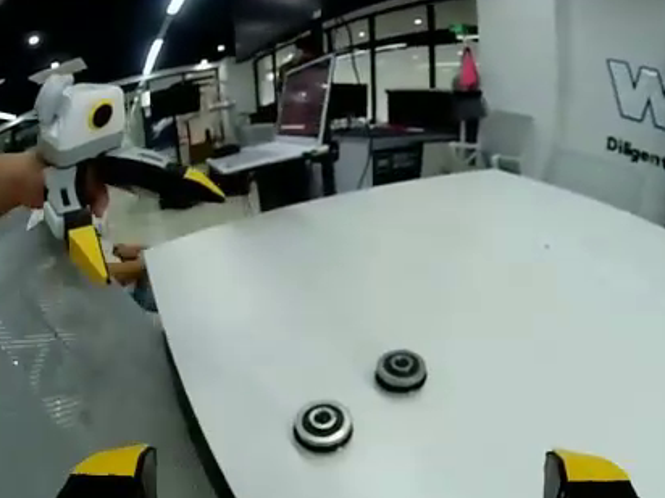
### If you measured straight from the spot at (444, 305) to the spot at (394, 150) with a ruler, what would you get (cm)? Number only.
186

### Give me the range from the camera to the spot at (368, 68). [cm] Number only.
352

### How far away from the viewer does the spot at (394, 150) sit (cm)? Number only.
208

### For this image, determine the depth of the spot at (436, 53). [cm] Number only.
282

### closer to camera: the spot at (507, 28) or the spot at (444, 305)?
spot at (444, 305)

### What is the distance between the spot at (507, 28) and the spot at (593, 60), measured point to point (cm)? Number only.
64

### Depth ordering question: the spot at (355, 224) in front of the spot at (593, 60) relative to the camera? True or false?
True.

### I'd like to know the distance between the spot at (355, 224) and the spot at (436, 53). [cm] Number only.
305

